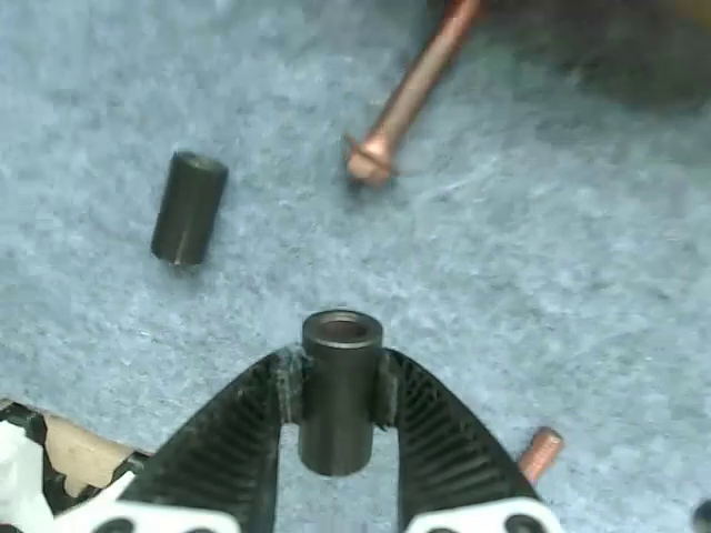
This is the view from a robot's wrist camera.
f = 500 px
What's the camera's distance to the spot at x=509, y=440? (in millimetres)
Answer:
~188 mm
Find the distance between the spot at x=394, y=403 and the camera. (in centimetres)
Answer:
~11.3 cm
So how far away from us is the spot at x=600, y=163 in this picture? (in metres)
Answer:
~0.159 m
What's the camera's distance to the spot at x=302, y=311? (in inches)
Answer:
~7.2 in
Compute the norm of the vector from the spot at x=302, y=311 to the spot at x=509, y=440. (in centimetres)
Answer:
~9.1 cm
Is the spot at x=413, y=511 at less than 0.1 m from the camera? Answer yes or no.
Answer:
yes
